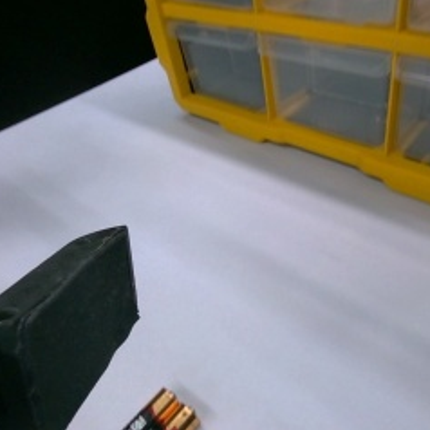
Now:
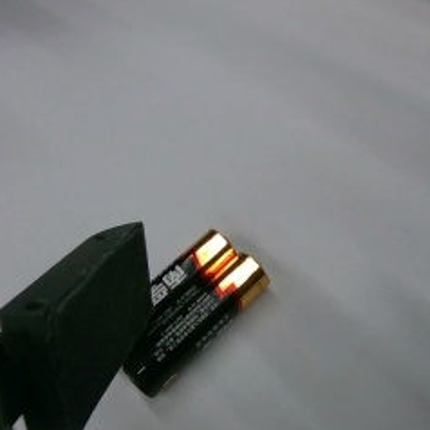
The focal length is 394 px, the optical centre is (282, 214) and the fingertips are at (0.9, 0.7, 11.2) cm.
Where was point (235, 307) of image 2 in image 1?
out of view
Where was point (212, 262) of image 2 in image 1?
[162, 412]
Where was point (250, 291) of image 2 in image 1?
out of view
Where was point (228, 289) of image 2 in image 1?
out of view
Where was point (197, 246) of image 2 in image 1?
[153, 401]
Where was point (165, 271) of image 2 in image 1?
[132, 421]
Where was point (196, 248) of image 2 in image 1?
[152, 403]
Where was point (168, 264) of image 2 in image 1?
[135, 415]
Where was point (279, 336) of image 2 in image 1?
out of view
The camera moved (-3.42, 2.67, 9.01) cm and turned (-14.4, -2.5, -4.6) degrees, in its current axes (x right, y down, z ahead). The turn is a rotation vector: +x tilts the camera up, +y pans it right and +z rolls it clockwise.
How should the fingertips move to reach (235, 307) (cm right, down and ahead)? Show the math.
In image 1: out of view, so can't triangulate
Depth by eye: about 12.3 cm
Right of the camera = (x - centre x) * depth / focal length = (235 - 282) * 12.3 / 394 = -1.5 cm
Down from the camera = (y - centre y) * depth / focal length = (307 - 214) * 12.3 / 394 = 2.9 cm
Offset = (right, down, depth) - fingertips = (-1.5, 2.9, 12.3) - (0.9, 0.7, 11.2) = (-2.4, 2.2, 1.1) cm
Would the fingertips close on that exact spot? no
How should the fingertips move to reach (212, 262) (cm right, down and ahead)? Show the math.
In image 1: (162, 412)
Lens distortion: small
Corrected for the turn = (162, 412) rotated by (14.4, 2.5, 4.6) degrees = (179, 290)
Disparity in x = 179 - 212 = -33 px
Pixels from centre = 179 - 282 = -103 px
Depth = (focal length * move right - pixels from centre * move ahead) / disparity = (394 * (-3.42) - (-103) * 9.01) / (-33) = (-1347.48 - (-928.03)) / (-33) = -419.45 / (-33) = 12.7 cm
Right of the camera = (x - centre x) * depth / focal length = (212 - 282) * 12.7 / 394 = -2.3 cm
Down from the camera = (y - centre y) * depth / focal length = (262 - 214) * 12.7 / 394 = 1.5 cm
Offset = (right, down, depth) - fingertips = (-2.3, 1.5, 12.7) - (0.9, 0.7, 11.2) = (-3.2, 0.8, 1.5) cm
Would the fingertips close on that exact spot? maybe
